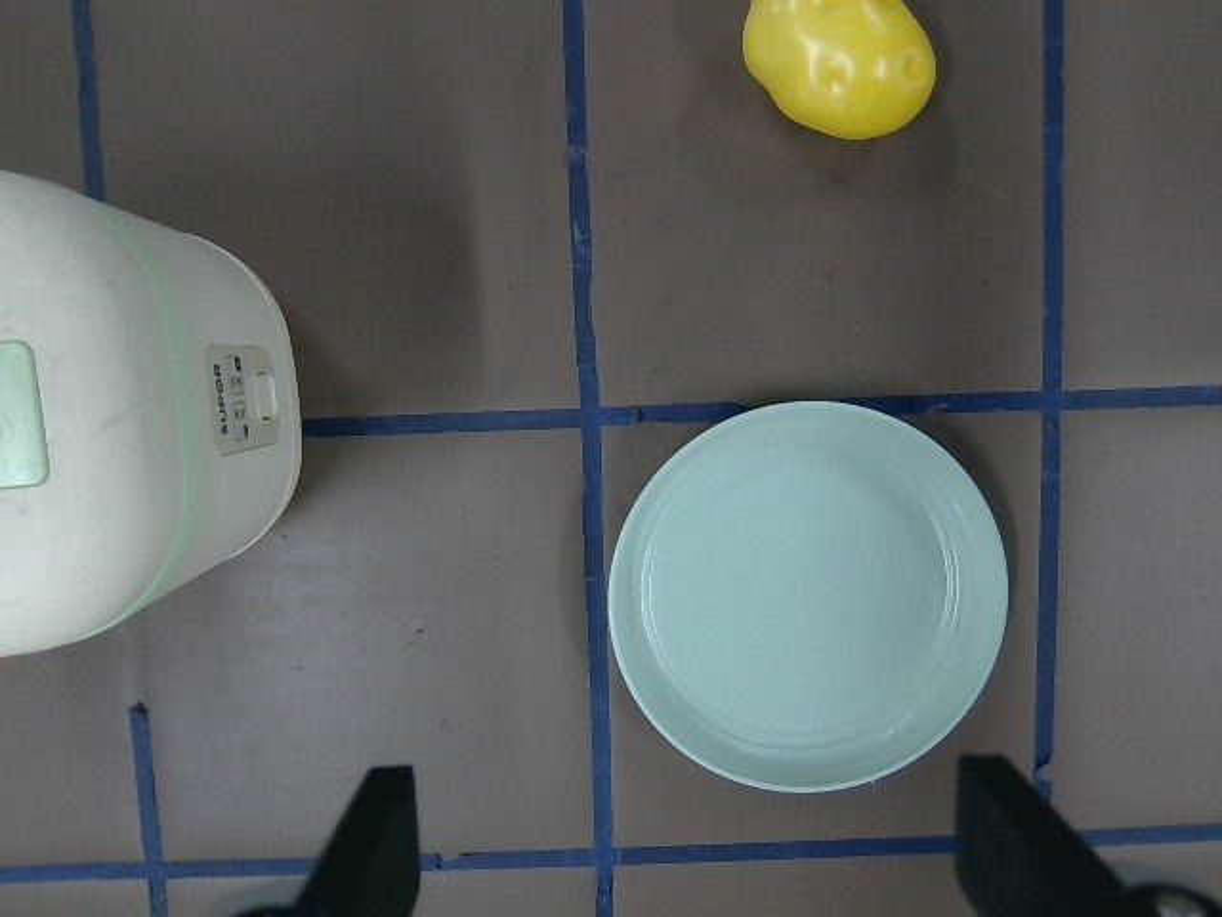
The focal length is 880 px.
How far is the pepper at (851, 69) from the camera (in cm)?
40.4
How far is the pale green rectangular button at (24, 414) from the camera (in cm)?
27.3
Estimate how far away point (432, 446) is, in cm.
46.3
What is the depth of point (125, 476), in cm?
28.6
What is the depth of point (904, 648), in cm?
46.9
